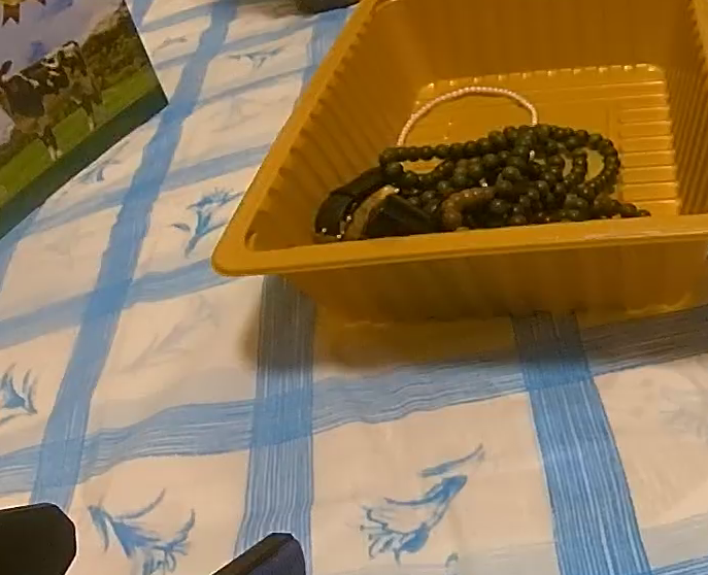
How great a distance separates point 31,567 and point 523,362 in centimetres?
20.2

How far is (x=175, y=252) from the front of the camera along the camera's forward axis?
0.44m

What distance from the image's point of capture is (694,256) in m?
0.27

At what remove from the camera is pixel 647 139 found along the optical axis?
38.3 centimetres

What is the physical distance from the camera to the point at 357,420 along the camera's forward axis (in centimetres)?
30.2

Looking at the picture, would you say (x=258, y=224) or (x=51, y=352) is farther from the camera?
(x=51, y=352)

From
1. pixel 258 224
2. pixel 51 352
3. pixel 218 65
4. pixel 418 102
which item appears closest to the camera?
pixel 258 224

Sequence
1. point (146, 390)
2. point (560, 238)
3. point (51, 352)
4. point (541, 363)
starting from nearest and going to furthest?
point (560, 238)
point (541, 363)
point (146, 390)
point (51, 352)

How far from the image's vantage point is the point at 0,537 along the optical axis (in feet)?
0.51

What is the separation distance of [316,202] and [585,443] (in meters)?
0.18

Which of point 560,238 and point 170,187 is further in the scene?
point 170,187

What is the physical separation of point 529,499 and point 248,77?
436 millimetres

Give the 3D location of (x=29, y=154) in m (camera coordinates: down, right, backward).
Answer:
(-0.101, -0.244, -0.532)

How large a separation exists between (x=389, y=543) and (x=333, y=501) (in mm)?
30

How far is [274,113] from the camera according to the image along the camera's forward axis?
0.53m

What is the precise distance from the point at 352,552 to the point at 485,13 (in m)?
0.34

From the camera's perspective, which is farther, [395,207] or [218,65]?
[218,65]

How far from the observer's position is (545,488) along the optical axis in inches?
9.92

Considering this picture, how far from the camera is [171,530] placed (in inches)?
11.39

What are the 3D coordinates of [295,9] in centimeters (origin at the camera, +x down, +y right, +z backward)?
(-25.6, -6.3, -68.4)

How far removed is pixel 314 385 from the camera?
1.060 ft

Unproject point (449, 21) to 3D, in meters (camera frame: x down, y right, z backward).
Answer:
(-0.169, 0.055, -0.467)

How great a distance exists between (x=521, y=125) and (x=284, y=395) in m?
0.19
